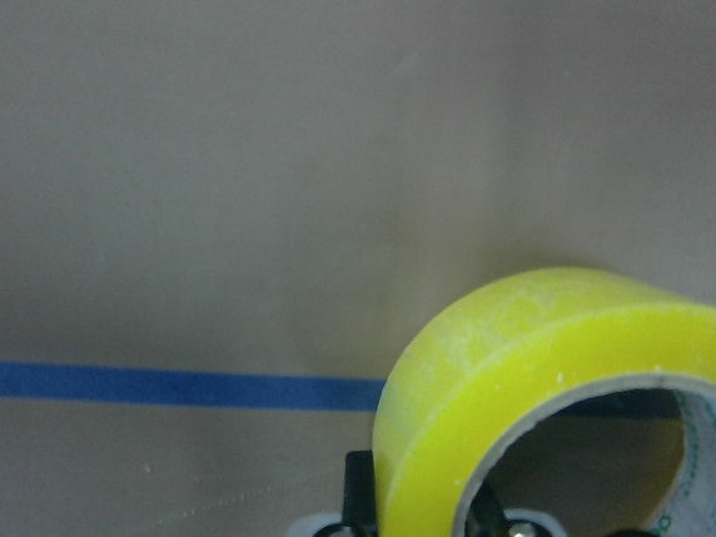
(1) Please tell me whether pixel 296,516 or pixel 36,61 is farther from the camera.
Solution: My answer is pixel 296,516.
(2) Do you think pixel 19,50 or pixel 615,268 is closer to the camera?
Solution: Looks like pixel 19,50.
(3) Next, the distance between pixel 36,61 and pixel 19,50. Answer in mm.
Solution: Estimated: 5 mm.
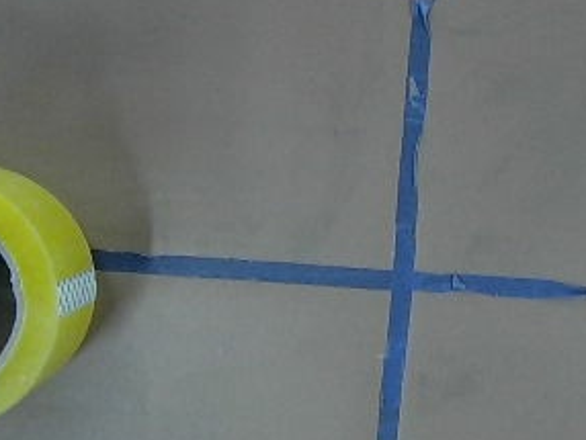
(4) Next, the distance between pixel 306,242 and pixel 404,162. Answer in mm.
Solution: Estimated: 60 mm.
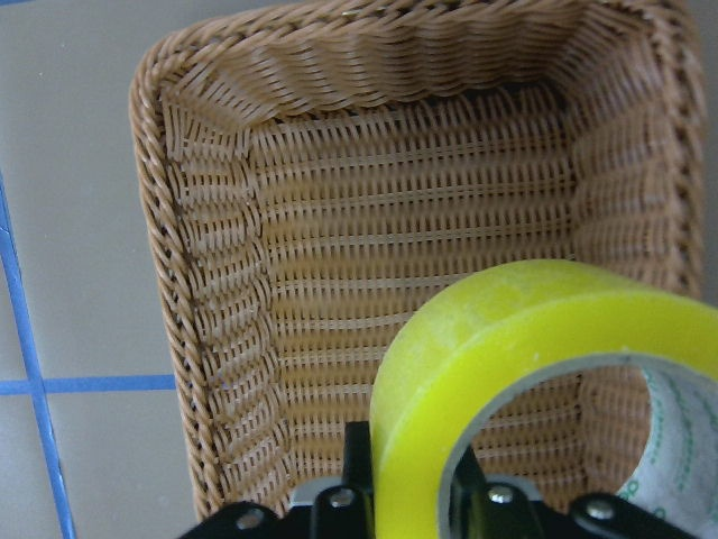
(5) Next, the distance between pixel 500,308 and pixel 562,395. Answer in mm.
Solution: Estimated: 190 mm.
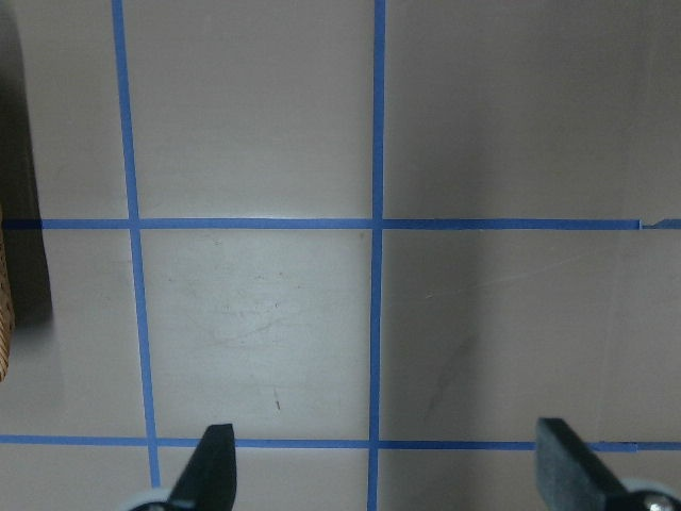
(6) Next, the distance between pixel 113,238 and pixel 163,223. Answer in mm.
Solution: Estimated: 54 mm.
